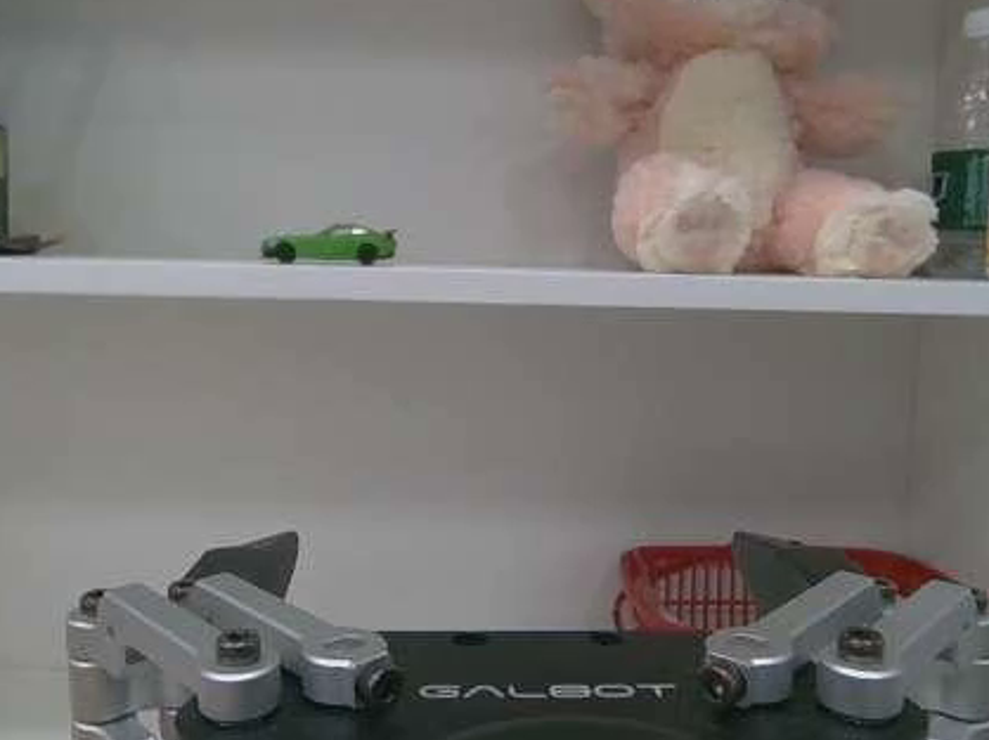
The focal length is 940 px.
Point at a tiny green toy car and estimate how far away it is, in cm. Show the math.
Position in the image: (341, 242)
Endpoints: (263, 243), (396, 243)
Size in pixels = 396 - 263 = 133 px
Actual size: about 8.0 cm
Depth = focal length * actual size / size in pixels = 940 * 8.0 / 133 = 56.5 cm
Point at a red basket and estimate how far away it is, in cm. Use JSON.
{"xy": [680, 585], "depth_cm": 76.9}
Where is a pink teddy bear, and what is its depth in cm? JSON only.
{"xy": [710, 98], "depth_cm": 62.8}
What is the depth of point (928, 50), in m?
0.742
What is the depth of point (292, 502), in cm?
76.3
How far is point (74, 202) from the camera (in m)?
0.736
